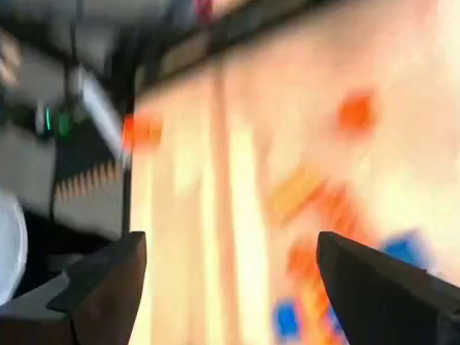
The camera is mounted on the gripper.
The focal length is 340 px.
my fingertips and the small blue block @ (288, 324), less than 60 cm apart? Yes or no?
Yes.
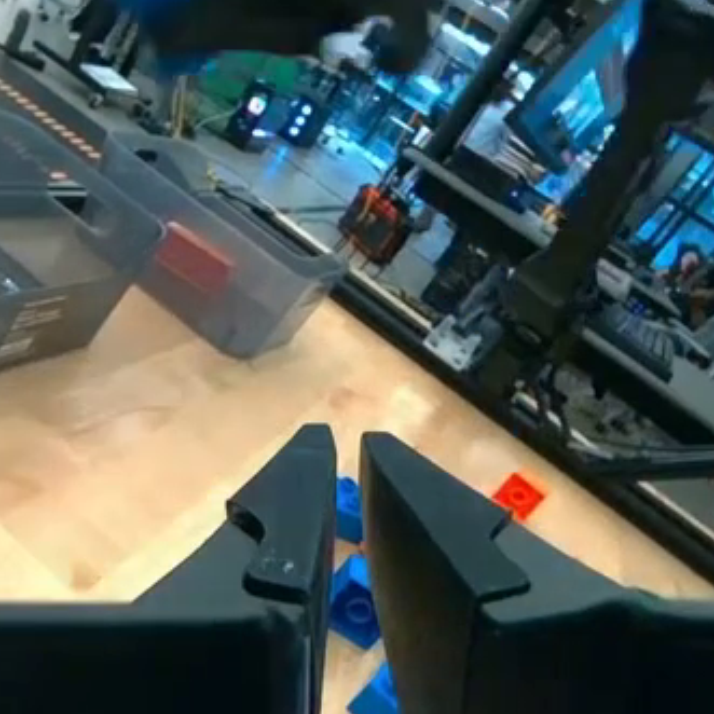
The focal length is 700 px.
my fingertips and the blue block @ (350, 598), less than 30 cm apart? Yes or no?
Yes.
